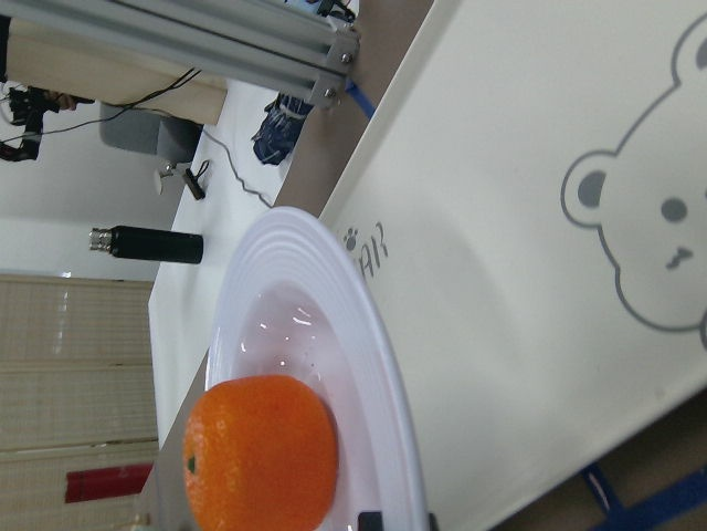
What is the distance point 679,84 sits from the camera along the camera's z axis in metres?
0.208

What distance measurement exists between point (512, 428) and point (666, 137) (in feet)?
0.509

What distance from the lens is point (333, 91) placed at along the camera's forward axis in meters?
0.445

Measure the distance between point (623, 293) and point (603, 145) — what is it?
6.9cm

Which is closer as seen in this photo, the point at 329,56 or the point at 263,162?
the point at 329,56

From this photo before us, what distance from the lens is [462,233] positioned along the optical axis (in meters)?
0.308

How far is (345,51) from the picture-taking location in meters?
0.425

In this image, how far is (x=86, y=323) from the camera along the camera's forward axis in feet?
6.720

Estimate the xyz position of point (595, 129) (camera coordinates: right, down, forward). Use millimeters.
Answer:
(113, -63, 239)

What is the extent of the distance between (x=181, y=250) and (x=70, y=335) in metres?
1.156

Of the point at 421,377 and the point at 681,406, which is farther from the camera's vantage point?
the point at 421,377

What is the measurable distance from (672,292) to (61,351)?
7.013 feet

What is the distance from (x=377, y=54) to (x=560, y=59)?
0.180m

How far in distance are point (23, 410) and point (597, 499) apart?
6.437 ft

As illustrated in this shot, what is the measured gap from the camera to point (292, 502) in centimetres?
21.6

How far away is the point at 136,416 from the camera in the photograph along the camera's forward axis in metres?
1.868

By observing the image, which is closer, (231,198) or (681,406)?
(681,406)

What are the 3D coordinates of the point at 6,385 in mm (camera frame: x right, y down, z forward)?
(-1196, 417, 1744)

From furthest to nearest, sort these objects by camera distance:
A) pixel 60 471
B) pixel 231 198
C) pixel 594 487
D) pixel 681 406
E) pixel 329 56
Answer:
pixel 60 471, pixel 231 198, pixel 329 56, pixel 594 487, pixel 681 406

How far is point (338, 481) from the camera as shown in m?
0.224

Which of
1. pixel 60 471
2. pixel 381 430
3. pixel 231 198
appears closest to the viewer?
pixel 381 430

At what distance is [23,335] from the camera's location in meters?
1.896

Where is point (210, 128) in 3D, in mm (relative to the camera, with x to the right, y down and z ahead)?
(-330, -308, 1167)
